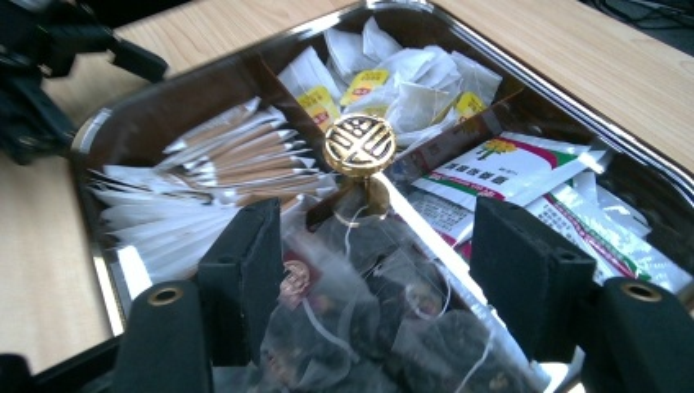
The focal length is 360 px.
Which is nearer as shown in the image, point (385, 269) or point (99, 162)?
point (385, 269)

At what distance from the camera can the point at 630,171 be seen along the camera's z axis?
185 millimetres

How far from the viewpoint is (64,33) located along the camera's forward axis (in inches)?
9.49

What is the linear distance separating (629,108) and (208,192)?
31.7 centimetres

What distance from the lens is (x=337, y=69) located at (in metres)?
0.250

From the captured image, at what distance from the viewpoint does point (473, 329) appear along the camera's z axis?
14.0 cm

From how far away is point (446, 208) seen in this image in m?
0.190

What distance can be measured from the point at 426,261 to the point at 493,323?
3.6 centimetres

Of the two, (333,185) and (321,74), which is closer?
(333,185)

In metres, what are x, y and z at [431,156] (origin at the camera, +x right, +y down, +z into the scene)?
(0.051, -0.025, 0.213)

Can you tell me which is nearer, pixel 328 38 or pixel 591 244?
pixel 591 244

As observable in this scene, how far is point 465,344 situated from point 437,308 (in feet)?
0.055

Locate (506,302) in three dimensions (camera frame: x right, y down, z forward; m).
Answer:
(0.039, 0.025, 0.085)

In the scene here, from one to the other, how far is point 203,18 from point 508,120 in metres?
0.317

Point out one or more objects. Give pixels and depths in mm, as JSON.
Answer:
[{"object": "gold knob", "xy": [360, 144], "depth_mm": 157}]

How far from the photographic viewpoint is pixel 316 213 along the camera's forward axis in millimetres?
175

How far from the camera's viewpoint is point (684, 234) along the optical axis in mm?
168

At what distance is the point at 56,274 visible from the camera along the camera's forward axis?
0.221 m
